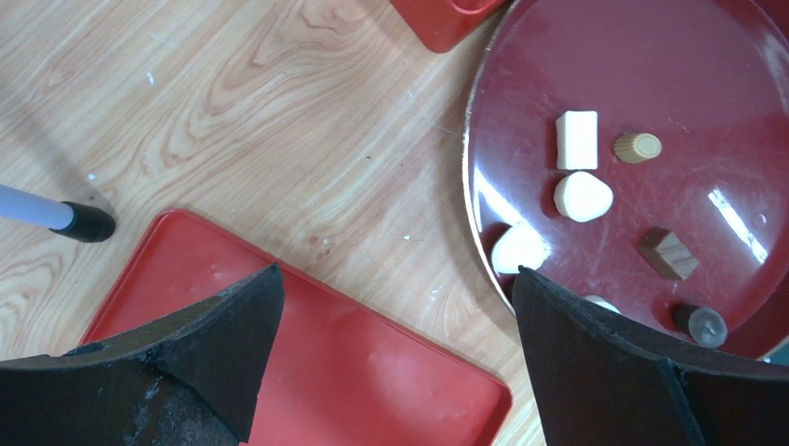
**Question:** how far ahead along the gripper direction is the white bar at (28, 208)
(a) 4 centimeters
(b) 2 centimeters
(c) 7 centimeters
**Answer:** (a)

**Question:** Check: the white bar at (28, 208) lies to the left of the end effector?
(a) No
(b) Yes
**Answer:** (b)

